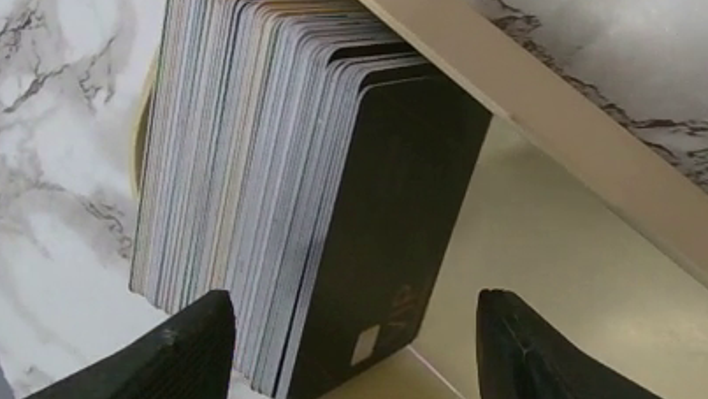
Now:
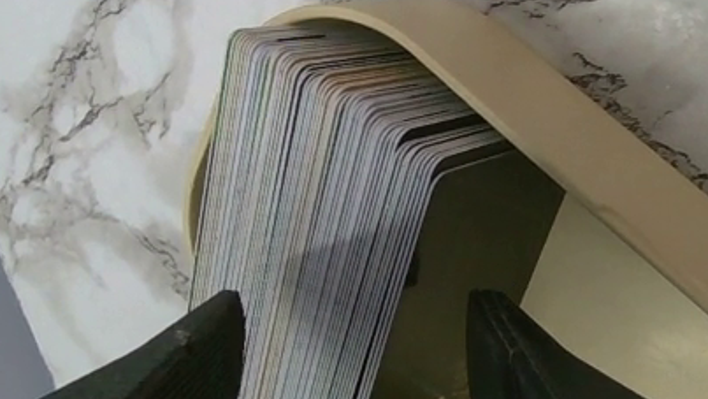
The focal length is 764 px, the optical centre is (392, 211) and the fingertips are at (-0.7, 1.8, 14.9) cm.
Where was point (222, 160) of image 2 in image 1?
[165, 94]
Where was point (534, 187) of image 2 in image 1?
[460, 108]
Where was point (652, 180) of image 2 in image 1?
[572, 111]
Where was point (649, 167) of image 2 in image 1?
[567, 100]
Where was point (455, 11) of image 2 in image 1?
out of view
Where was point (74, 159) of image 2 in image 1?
[19, 130]
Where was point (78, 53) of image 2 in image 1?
[22, 23]
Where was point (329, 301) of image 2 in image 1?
[265, 228]
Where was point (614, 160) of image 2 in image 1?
[537, 93]
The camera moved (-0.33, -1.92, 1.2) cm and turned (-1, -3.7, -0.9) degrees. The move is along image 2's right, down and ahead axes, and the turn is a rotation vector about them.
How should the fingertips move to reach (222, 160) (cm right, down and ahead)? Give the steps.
Match in image 1: (165, 94)
Lens distortion: small
Corrected for the turn = (165, 94) rotated by (1, 3.7, 0.9) degrees = (219, 79)
Disparity in y = 79 - 160 = -81 px
Pixels from centre = 79 - 211 = -132 px
Depth = (focal length * move down - pixels from centre * move ahead) / disparity = (764 * (-1.92) - (-132) * 1.2) / (-81) = (-1466.88 - (-158.4)) / (-81) = -1308.48 / (-81) = 16.2 cm
Right of the camera = (x - centre x) * depth / focal length = (222 - 392) * 16.2 / 764 = -3.6 cm
Down from the camera = (y - centre y) * depth / focal length = (160 - 211) * 16.2 / 764 = -1.1 cm
From the fingertips = (right, down, depth) - fingertips = (-3.6, -1.1, 16.2) - (-0.7, 1.8, 14.9) = (-2.9, -2.9, 1.3) cm
Between the fingers? no
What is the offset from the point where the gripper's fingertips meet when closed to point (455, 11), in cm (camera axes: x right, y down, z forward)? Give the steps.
Match in image 1: out of view, so can't triangulate
Estimated depth ~ 16.2 cm
Right of the camera = (x - centre x) * depth / focal length = (455 - 392) * 16.2 / 764 = 1.3 cm
Down from the camera = (y - centre y) * depth / focal length = (11 - 211) * 16.2 / 764 = -4.2 cm
From the fingertips = (right, down, depth) - fingertips = (1.3, -4.2, 16.2) - (-0.7, 1.8, 14.9) = (2.0, -6.0, 1.3) cm
Between the fingers? no
